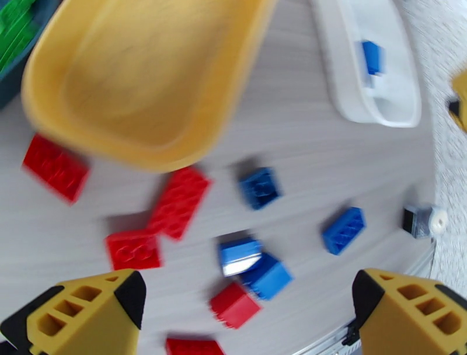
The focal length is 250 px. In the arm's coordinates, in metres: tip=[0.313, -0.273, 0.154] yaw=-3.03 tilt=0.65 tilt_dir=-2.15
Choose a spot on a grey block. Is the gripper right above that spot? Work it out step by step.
Grey block: pixel (420, 220)
Going straight down, the gripper lands at: (180, 228)
Offset right in the picture ≈ 0.398 m
Offset up in the picture ≈ -0.038 m, ignoring height (the point only appears above the landing spot because of the viewpoint)
Picture right, in the arm's axes = (cos(yaw), sin(yaw)) = (cos(-3.03), sin(-3.03)) = (-0.994, -0.111)
Picture up, in the arm's axes = (-sin(yaw), cos(yaw)) = (0.111, -0.994)
Move = offset right * picture right + offset up * picture up = 0.398 * (-0.994, -0.111) + (-0.038) * (0.111, -0.994) = (-0.400, -0.006) m
Target = tip + move = (0.313, -0.273) + (-0.400, -0.006) = (-0.087, -0.279) m
Distance to move = sqrt((-0.400)^2 + (-0.006)^2) = 0.400 m
Lined up (within 0.02 m)? 0.400 >= 0.02, so no
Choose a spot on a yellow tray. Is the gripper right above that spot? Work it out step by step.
Yellow tray: pixel (135, 87)
Going straight down, the gripper lands at: (180, 228)
Offset right in the picture ≈ -0.042 m
Offset up in the picture ≈ 0.123 m
Picture right, in the arm's axes = (cos(yaw), sin(yaw)) = (cos(-3.03), sin(-3.03)) = (-0.994, -0.111)
Picture up, in the arm's axes = (-sin(yaw), cos(yaw)) = (0.111, -0.994)
Move = offset right * picture right + offset up * picture up = -0.042 * (-0.994, -0.111) + 0.123 * (0.111, -0.994) = (0.055, -0.118) m
Target = tip + move = (0.313, -0.273) + (0.055, -0.118) = (0.368, -0.391) m
Distance to move = sqrt(0.055^2 + (-0.118)^2) = 0.130 m
Lined up (within 0.02 m)? 0.130 >= 0.02, so no
